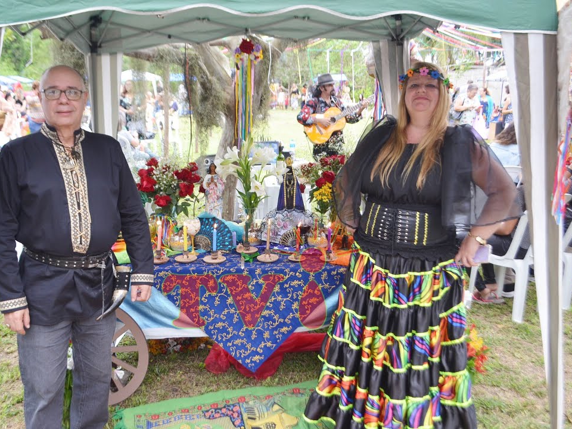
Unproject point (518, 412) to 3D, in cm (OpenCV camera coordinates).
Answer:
(141, 120, 298)

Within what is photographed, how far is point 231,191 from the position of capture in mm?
5575

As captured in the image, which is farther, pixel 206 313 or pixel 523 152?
pixel 206 313

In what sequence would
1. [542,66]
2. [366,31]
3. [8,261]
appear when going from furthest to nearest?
[366,31] > [542,66] > [8,261]

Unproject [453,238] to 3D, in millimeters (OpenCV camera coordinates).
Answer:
(818, 118, 2387)

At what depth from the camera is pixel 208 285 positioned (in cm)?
283

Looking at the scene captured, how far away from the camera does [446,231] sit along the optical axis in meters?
2.34

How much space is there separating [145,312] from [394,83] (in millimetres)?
2699

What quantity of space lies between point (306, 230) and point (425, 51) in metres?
8.41

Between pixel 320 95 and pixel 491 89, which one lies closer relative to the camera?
pixel 320 95

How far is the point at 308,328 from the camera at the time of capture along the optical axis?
295 centimetres

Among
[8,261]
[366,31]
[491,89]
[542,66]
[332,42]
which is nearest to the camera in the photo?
[8,261]

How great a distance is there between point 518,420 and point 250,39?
3.35 meters

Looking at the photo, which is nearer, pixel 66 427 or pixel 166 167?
pixel 66 427

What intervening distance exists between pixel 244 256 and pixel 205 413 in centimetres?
96

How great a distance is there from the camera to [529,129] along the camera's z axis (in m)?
2.27

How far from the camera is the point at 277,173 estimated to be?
10.6ft

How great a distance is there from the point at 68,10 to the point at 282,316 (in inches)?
77.5

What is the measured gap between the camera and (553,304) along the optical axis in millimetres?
2350

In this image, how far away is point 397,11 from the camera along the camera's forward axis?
6.75 feet

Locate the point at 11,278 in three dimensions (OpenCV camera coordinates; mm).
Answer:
(-1095, 255, 1828)

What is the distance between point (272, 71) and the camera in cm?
592

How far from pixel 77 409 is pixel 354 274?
4.92ft
